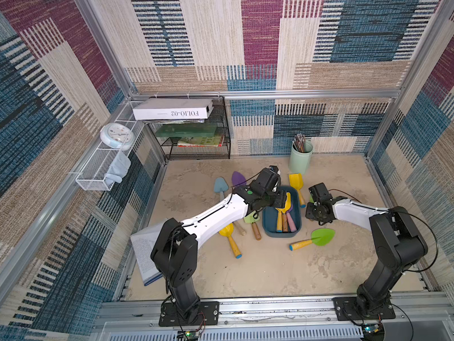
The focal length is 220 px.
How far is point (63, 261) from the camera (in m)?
0.629
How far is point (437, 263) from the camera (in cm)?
81.7
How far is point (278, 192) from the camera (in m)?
0.765
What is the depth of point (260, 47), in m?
0.817
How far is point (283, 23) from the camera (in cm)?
75.4
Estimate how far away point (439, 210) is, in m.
0.792
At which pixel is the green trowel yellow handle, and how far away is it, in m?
(320, 237), 0.924 m
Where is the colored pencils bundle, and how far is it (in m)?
(299, 141), 1.054 m
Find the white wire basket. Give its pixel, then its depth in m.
(92, 178), 0.696 m
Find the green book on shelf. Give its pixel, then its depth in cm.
(165, 131), 101.1 cm
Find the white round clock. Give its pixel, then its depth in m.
(116, 135), 0.763 m
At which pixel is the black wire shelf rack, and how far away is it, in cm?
(209, 139), 104.3 cm
